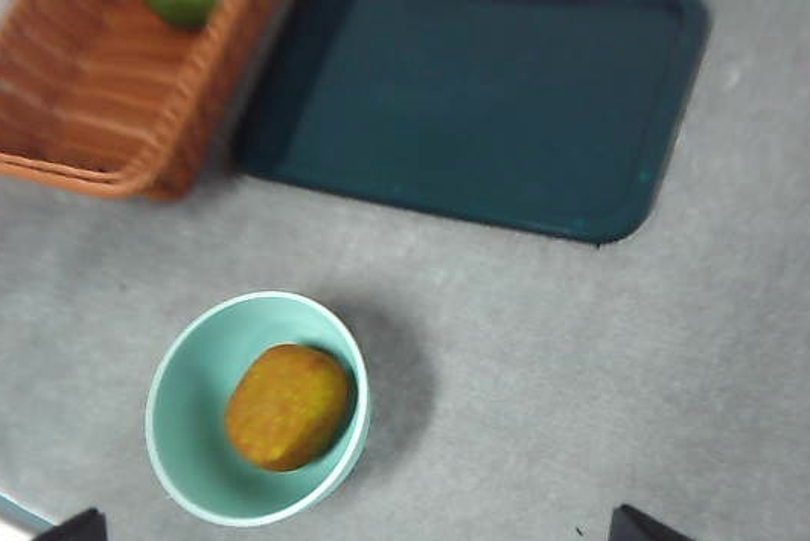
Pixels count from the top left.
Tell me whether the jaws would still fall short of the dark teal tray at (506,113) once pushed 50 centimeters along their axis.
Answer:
no
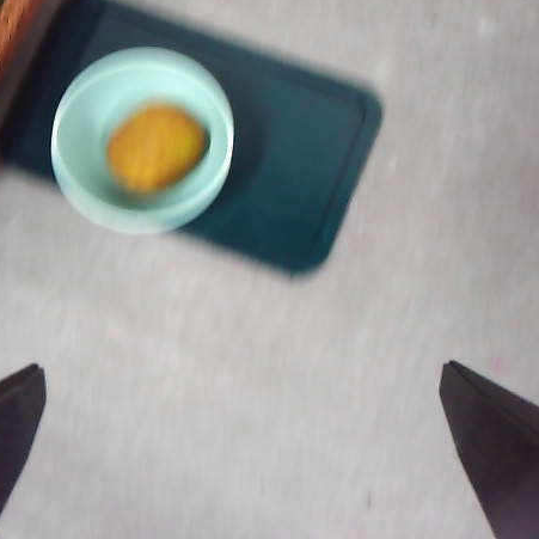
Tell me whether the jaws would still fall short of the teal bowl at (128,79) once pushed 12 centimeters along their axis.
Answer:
yes
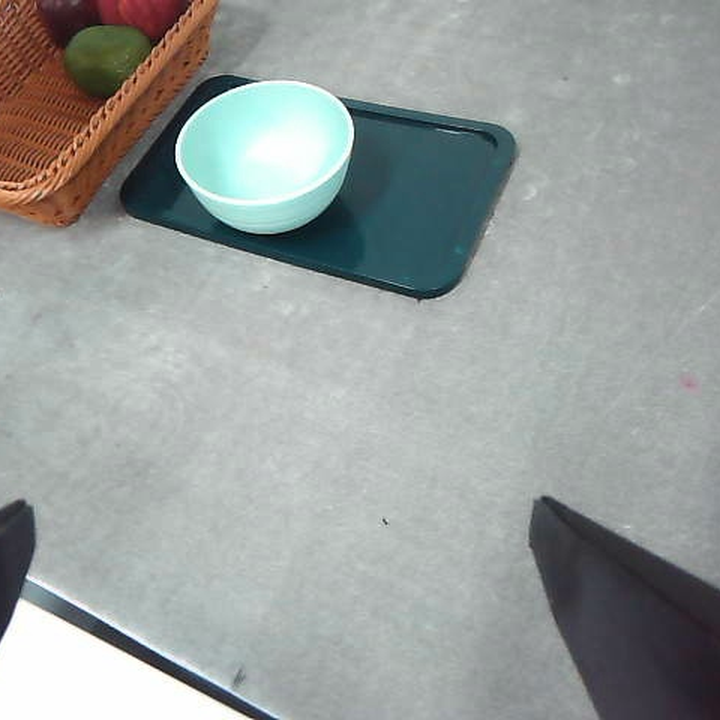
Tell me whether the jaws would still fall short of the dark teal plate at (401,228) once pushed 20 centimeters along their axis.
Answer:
yes
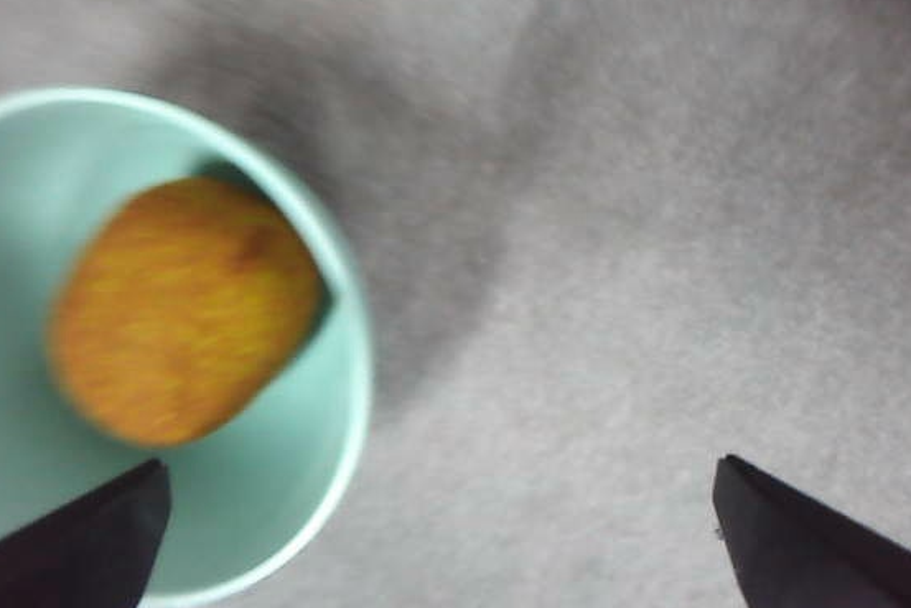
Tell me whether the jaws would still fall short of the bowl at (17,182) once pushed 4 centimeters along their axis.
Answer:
yes
